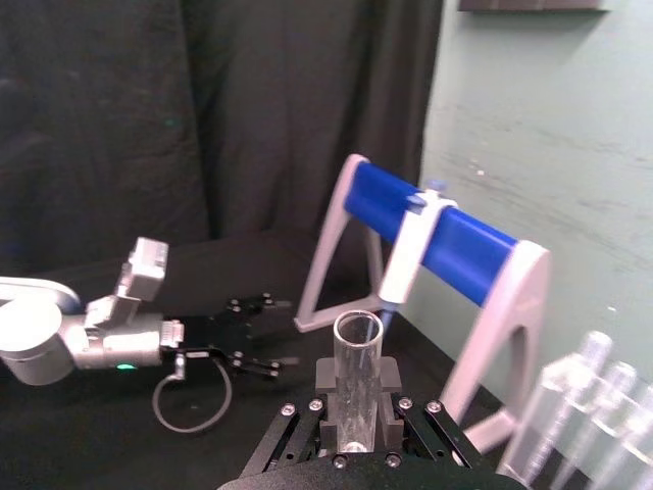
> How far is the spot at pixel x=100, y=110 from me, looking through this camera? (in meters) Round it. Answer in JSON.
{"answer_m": 0.67}
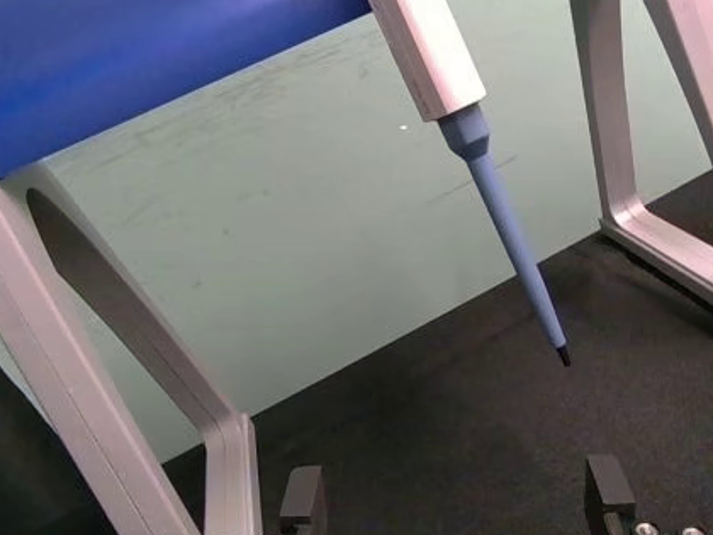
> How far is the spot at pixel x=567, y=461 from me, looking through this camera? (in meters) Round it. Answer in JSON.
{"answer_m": 0.30}
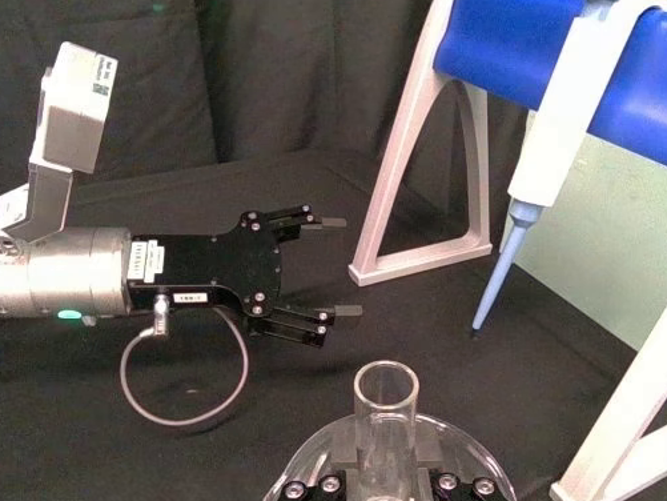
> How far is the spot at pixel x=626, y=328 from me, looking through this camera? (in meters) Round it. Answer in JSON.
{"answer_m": 0.80}
